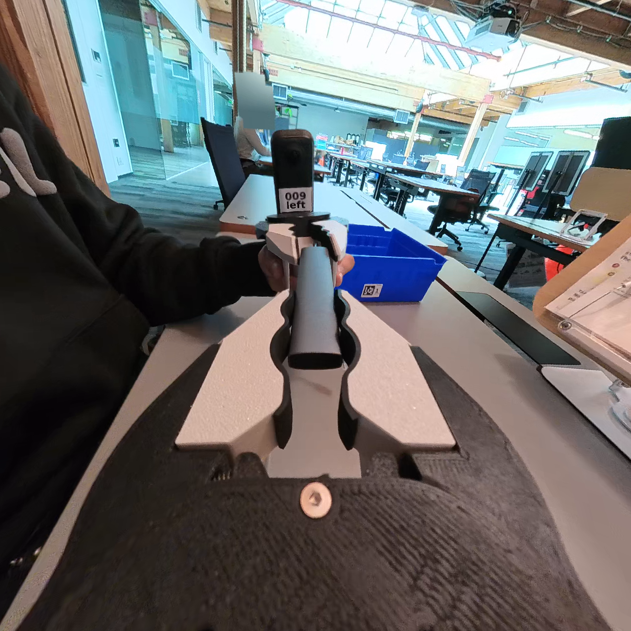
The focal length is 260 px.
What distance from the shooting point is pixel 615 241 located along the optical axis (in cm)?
35.2

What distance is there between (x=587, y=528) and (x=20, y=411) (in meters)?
0.488

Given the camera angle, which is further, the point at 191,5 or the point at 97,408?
the point at 191,5

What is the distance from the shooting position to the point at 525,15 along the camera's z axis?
3.840 m

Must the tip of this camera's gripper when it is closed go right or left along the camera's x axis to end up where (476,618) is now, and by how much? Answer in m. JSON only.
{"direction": "right", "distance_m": 0.023}

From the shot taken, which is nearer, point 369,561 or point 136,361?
point 369,561

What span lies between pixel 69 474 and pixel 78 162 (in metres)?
0.753

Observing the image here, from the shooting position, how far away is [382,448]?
66 millimetres

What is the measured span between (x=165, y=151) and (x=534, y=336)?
633.1 centimetres

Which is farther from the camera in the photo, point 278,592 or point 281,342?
point 281,342

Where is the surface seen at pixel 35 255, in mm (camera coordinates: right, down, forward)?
(-249, -54, 235)

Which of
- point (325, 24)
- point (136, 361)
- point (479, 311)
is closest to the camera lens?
point (136, 361)

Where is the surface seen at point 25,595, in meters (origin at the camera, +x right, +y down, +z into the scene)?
(-0.175, 0.169, 0.160)

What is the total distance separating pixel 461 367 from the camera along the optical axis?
0.409 meters

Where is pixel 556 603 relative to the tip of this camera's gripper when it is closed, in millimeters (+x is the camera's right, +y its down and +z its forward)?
(36, 57, -114)

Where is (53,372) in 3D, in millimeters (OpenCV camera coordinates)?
(-222, 48, 224)

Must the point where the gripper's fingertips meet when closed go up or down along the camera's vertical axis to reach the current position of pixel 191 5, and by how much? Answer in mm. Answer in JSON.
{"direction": "up", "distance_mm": 5829}

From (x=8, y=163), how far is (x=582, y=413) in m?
0.699

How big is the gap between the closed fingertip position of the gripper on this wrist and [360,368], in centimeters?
7.7

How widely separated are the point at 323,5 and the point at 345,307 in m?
7.205

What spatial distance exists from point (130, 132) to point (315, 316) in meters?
6.188

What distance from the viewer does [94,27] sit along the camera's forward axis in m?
3.592

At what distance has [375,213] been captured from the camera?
122.5cm

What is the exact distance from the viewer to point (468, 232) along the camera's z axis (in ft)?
15.971

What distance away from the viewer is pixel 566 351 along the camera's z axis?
1.632ft

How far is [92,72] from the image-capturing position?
360.2 centimetres

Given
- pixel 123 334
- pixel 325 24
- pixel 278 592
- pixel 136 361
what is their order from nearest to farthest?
pixel 278 592 < pixel 123 334 < pixel 136 361 < pixel 325 24
